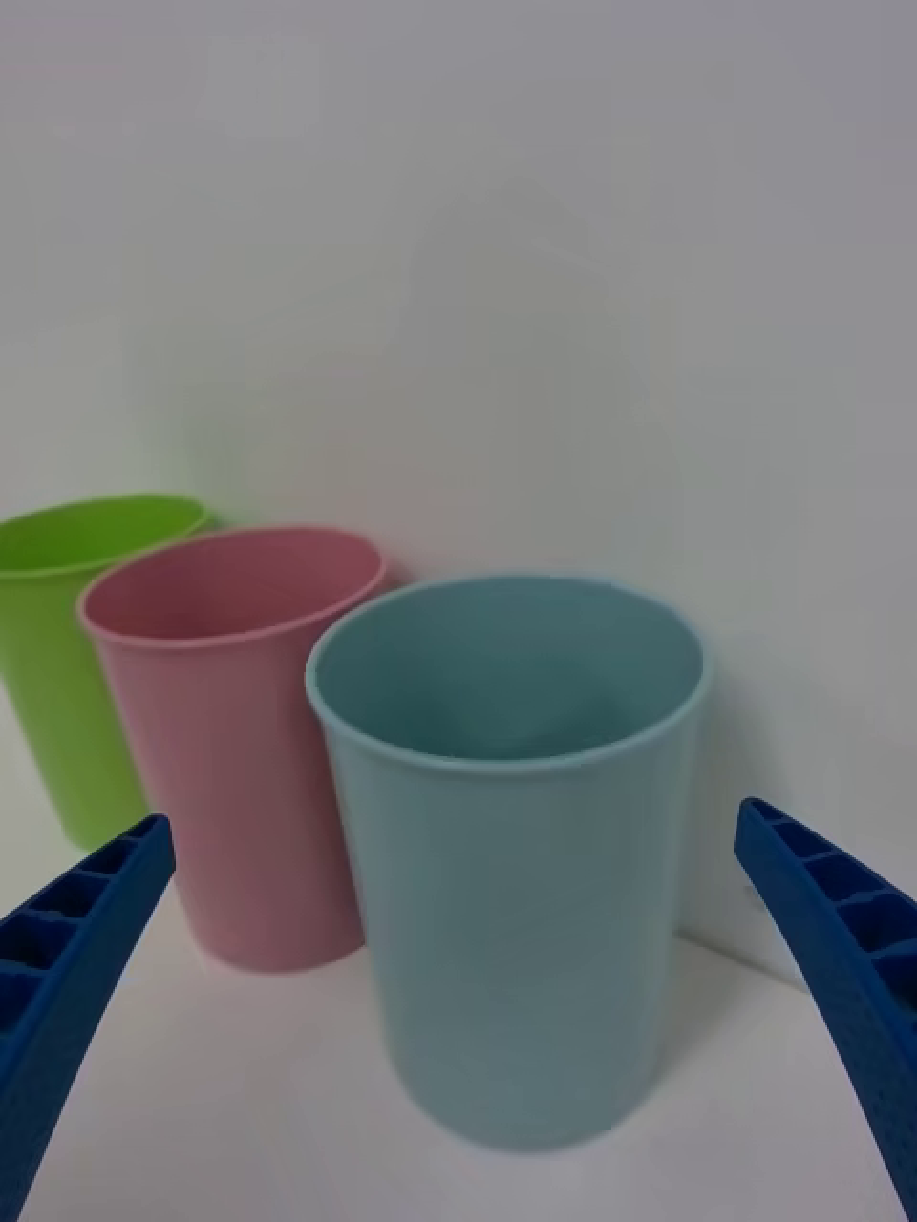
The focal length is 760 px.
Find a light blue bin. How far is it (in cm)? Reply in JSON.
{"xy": [514, 804], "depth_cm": 24.6}
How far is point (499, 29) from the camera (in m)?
0.321
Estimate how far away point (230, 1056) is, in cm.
38.5
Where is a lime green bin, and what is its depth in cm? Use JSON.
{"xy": [58, 690], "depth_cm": 47.6}
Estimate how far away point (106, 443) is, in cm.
62.6
